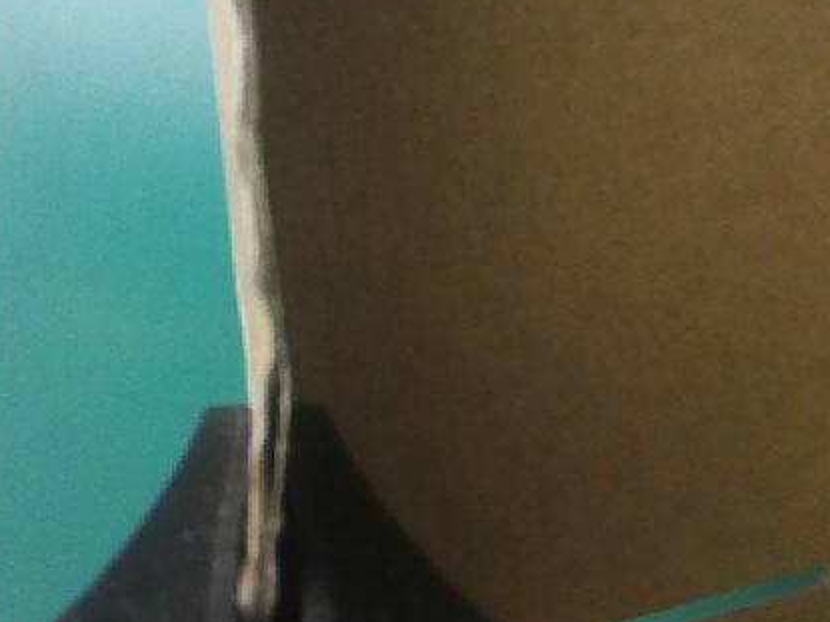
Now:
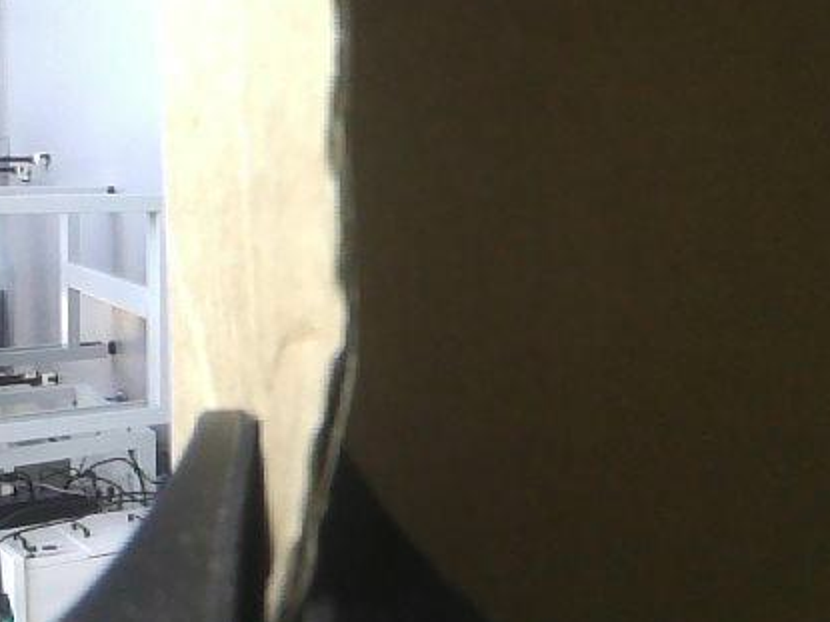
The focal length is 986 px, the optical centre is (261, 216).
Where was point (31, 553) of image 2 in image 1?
out of view
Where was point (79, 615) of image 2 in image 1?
on the gripper
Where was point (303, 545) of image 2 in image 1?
on the gripper
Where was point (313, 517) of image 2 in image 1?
on the gripper
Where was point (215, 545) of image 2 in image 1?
on the gripper
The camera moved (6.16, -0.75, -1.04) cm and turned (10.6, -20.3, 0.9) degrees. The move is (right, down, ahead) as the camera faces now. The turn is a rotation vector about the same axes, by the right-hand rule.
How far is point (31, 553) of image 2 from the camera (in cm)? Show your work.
Same point in image 1: out of view, so can't triangulate
Estimated depth ≈ 292.3 cm
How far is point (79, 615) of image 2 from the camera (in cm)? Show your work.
Same point in image 1: it moves with the camera, so can't triangulate
Estimated depth ≈ 7.4 cm
